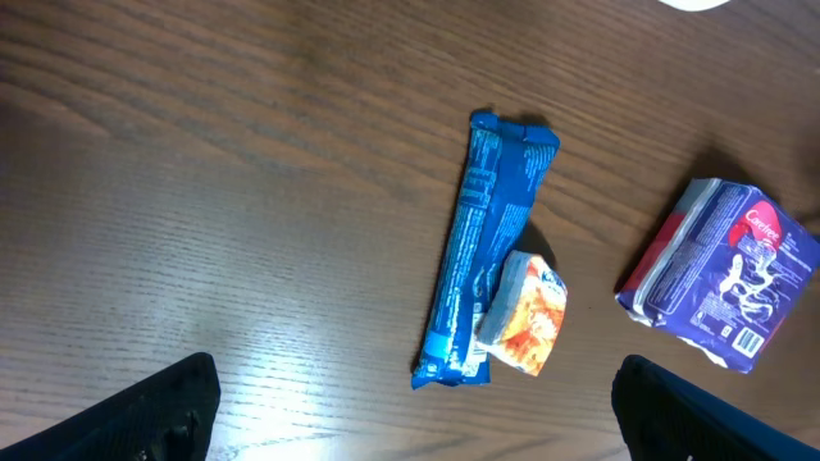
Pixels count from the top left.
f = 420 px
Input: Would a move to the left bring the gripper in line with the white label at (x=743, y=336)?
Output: no
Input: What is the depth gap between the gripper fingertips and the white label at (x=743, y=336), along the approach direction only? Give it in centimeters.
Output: about 18.8 centimeters
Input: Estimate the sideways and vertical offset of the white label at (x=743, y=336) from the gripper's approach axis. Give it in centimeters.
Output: right: 26.4 centimeters, down: 14.7 centimeters
